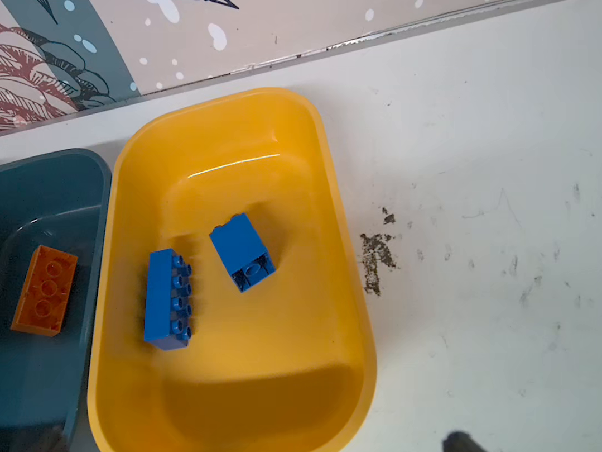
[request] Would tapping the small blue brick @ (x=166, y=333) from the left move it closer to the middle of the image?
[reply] Yes
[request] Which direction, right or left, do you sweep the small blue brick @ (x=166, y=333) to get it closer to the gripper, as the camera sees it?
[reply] Right
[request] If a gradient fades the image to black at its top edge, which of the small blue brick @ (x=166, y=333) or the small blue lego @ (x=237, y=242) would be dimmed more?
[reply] The small blue lego
